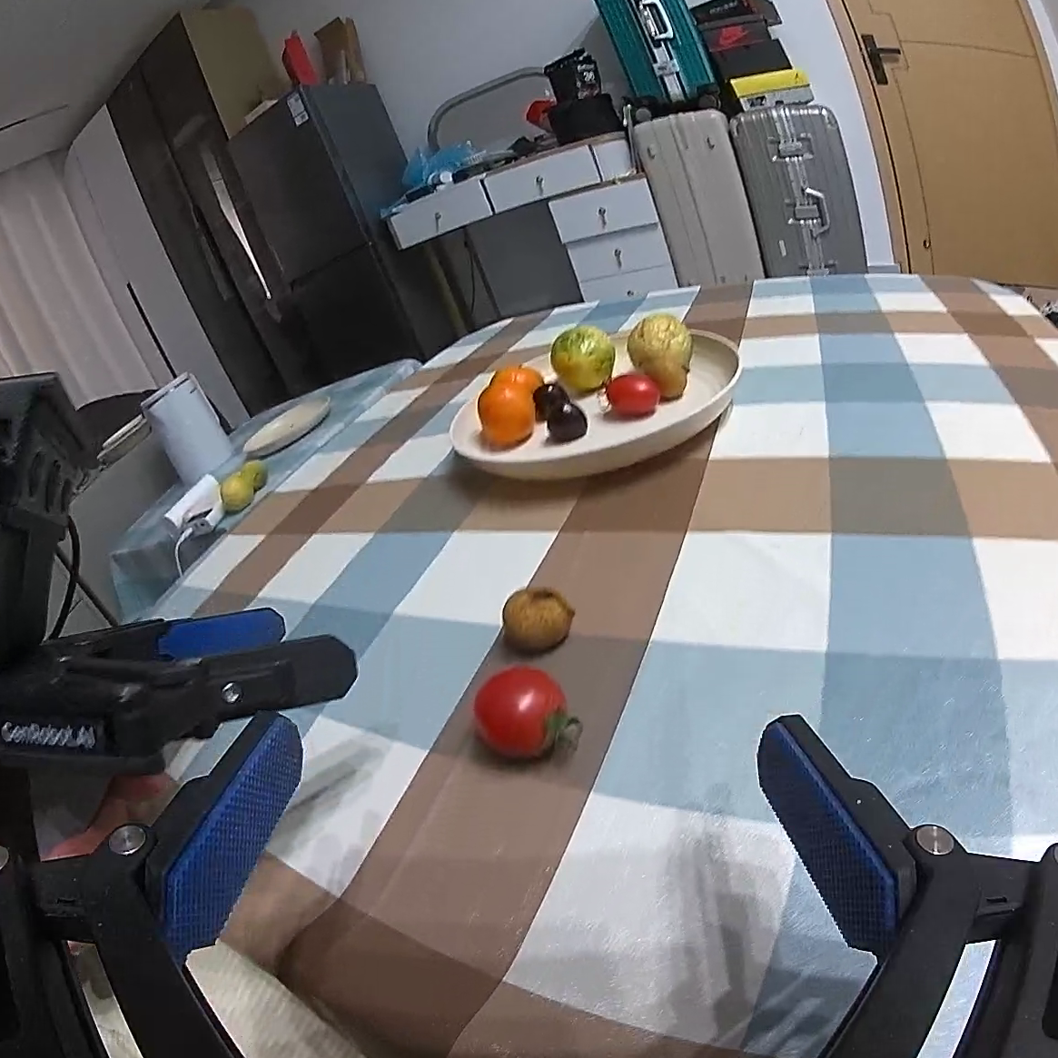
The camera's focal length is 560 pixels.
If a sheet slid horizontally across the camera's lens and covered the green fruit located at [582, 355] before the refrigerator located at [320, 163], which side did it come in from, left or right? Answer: right
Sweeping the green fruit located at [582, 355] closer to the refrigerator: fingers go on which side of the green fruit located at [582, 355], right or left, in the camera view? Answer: right
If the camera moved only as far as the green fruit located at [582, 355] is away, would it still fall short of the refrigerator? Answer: yes
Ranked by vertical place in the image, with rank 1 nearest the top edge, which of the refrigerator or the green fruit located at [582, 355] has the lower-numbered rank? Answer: the refrigerator
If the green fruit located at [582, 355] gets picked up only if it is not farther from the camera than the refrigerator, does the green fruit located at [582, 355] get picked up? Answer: yes
